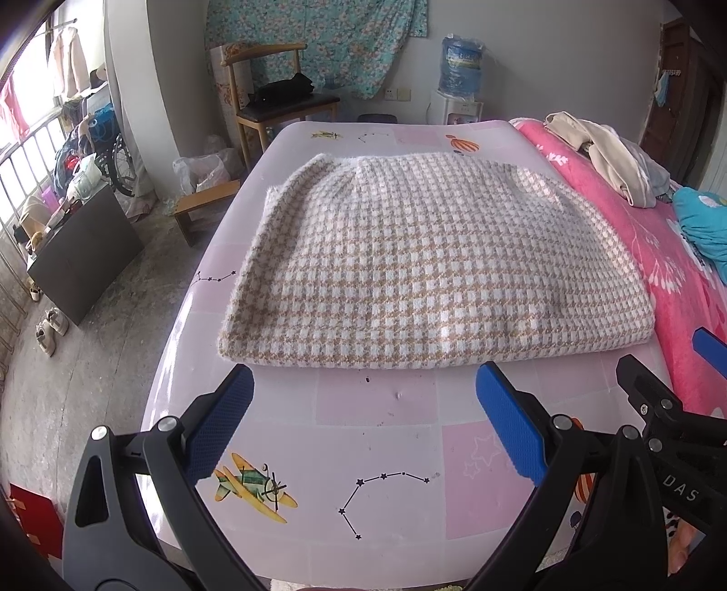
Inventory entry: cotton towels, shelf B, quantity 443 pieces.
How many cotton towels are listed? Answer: The entry lists 443 pieces.
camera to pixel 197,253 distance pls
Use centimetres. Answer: approximately 100 cm
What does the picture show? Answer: A black and blue gripper reaches over a pale pink printed surface with a checked cloth laid on it, in a room with a chair, a water bottle and a floral curtain.
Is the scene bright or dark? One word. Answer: Bright
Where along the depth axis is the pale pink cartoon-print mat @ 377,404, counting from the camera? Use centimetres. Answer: approximately 21 cm
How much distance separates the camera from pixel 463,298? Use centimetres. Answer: approximately 22 cm
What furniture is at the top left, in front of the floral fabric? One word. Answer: Chair
